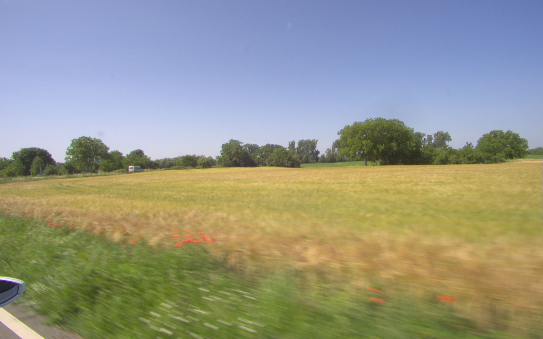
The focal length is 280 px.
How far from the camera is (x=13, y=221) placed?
293 inches

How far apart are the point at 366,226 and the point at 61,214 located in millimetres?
8369

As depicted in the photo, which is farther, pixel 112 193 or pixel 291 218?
pixel 112 193

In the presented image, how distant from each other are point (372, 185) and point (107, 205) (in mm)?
13790

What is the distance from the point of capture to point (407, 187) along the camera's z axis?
14.9m

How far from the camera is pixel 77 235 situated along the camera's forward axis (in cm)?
609

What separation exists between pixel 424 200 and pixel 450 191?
10.8 ft

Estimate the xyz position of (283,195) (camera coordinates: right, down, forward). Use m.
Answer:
(0.58, 0.98, 13.45)

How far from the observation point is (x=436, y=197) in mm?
11201

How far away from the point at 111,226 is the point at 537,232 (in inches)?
357

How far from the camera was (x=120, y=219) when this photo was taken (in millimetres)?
6884

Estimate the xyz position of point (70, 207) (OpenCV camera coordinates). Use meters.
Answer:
(-7.46, 1.17, 10.28)

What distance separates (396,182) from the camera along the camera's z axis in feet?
60.0

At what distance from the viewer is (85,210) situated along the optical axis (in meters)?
9.10

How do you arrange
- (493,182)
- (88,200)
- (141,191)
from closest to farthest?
(88,200) < (493,182) < (141,191)

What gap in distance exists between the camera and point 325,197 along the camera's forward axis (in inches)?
511

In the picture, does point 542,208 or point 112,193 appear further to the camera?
point 112,193

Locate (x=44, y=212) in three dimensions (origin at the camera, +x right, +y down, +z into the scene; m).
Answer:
(-6.82, 1.10, 8.35)

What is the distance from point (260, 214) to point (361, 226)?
9.80 feet

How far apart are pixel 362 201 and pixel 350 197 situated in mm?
1824

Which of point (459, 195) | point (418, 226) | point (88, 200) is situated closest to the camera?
point (418, 226)

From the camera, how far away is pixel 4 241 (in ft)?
17.1

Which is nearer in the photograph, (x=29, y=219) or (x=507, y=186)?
(x=29, y=219)
